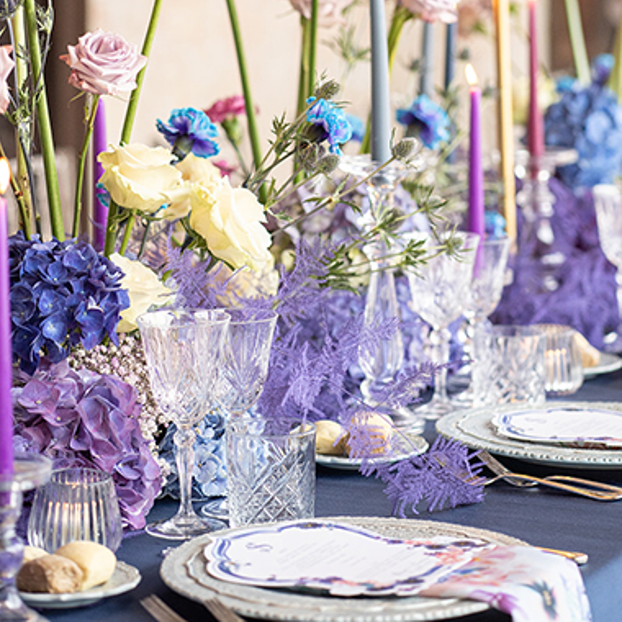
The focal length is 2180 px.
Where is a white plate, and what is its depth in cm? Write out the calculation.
Position in the image: (85, 596)
Opposite edges: (30, 606), (139, 576)
Size in the image = sqrt((139 - 30)**2 + (606 - 576)**2) = 113 px
Actual size ~ 8.9 cm
Distance = focal length * actual size / size in the image = 2180 * 8.9 / 113 = 171.7 cm
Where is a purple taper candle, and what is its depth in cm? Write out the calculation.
Position in the image: (0, 328)
Opposite edges: (0, 161), (0, 475)
Size in the image = 475 - 161 = 314 px
Actual size ~ 23.5 cm
Distance = focal length * actual size / size in the image = 2180 * 23.5 / 314 = 163.2 cm
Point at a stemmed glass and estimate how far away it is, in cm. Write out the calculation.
Position in the image: (184, 395)
Opposite edges: (184, 311), (184, 539)
Size in the image = 539 - 311 = 228 px
Actual size ~ 19.3 cm
Distance = focal length * actual size / size in the image = 2180 * 19.3 / 228 = 184.5 cm
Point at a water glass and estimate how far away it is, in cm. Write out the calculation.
Position in the image: (270, 472)
Opposite edges: (261, 521), (280, 423)
Size in the image = sqrt((280 - 261)**2 + (521 - 423)**2) = 100 px
Actual size ~ 8.5 cm
Distance = focal length * actual size / size in the image = 2180 * 8.5 / 100 = 185.3 cm
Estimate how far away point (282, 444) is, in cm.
183.2
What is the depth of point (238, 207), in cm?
198.7
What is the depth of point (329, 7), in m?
2.43
